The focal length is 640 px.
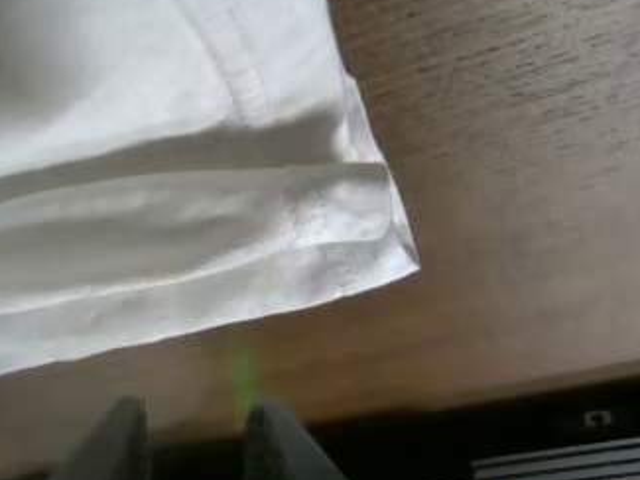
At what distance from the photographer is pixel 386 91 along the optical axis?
137 millimetres

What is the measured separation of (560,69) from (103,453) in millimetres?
115

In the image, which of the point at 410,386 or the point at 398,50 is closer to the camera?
the point at 398,50

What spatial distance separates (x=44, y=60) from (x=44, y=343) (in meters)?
0.103

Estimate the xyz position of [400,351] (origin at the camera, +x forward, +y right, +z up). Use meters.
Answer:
(0.236, 0.027, -0.039)

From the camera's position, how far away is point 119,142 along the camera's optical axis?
0.128m

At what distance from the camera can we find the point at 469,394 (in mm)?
271

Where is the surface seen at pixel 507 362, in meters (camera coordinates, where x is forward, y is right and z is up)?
(0.252, 0.066, -0.044)

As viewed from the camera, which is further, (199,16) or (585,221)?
(585,221)

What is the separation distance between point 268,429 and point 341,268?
0.084 meters

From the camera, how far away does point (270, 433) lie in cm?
8.4

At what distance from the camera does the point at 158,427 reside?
27.9cm

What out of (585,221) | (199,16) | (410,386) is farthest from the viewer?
(410,386)

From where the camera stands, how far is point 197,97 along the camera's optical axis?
0.403 ft

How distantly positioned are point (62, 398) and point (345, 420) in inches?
4.69

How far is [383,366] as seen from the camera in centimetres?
24.5

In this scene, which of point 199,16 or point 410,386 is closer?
point 199,16

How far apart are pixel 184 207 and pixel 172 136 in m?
0.019

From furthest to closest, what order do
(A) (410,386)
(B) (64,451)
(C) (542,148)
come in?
(B) (64,451), (A) (410,386), (C) (542,148)

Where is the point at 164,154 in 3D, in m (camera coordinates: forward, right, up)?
(0.134, -0.033, 0.018)

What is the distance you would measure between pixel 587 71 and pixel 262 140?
0.220ft

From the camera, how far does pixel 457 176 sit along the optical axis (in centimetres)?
16.2

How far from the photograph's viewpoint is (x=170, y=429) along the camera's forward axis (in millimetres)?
282
